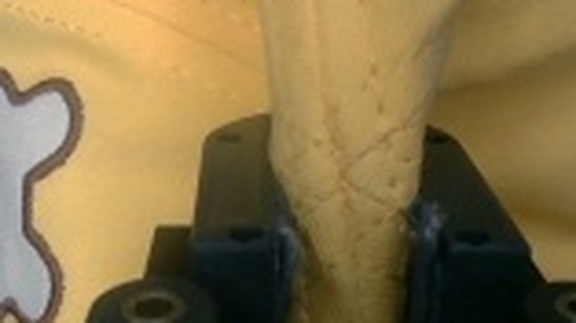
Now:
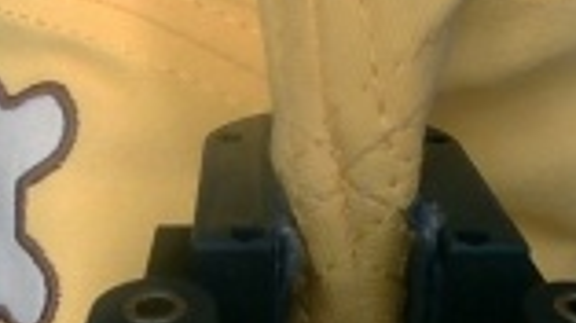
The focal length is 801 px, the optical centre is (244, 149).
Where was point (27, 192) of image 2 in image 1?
moved
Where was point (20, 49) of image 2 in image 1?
moved
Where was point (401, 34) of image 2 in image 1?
moved
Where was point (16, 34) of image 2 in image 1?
moved
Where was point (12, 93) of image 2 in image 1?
moved
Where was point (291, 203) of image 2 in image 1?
moved
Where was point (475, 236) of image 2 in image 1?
on the gripper
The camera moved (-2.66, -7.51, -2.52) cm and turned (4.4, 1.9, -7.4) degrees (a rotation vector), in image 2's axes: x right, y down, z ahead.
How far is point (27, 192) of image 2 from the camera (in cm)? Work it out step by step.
Match in image 1: it moved, so can't triangulate
Depth by eye: about 12.5 cm
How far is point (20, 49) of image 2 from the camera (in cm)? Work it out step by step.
Match in image 1: it moved, so can't triangulate
Depth by eye: about 12.9 cm
